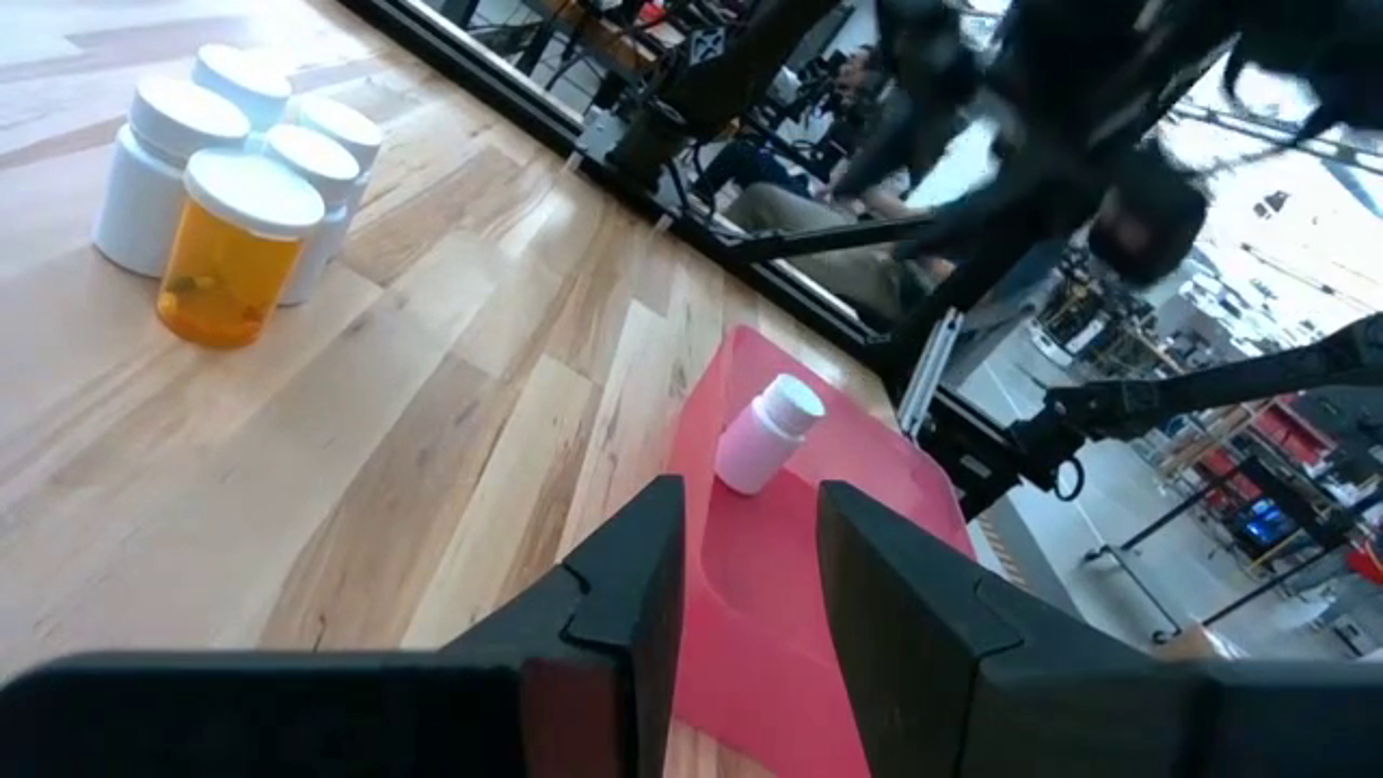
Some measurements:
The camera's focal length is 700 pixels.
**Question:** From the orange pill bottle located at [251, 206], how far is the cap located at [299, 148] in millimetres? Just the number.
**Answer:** 54

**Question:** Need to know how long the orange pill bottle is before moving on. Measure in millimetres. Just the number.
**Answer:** 78

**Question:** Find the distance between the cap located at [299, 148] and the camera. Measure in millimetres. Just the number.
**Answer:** 291

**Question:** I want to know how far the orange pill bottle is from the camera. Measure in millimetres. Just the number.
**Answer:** 251

